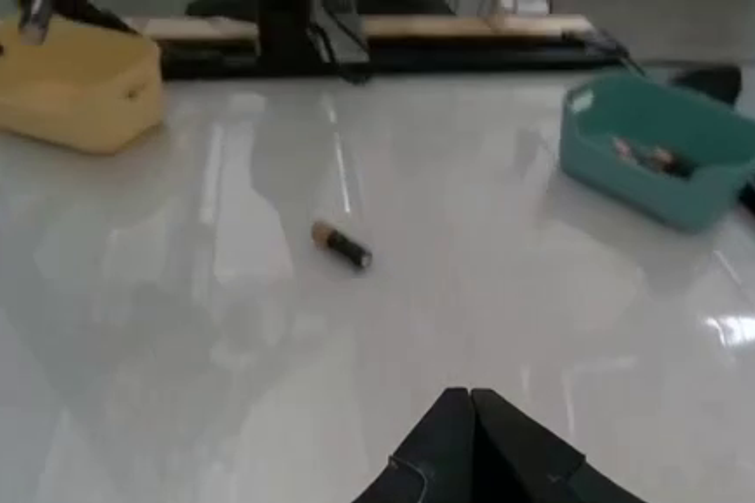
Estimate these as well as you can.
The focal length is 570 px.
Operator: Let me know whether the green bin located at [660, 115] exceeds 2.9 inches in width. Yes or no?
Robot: Yes.
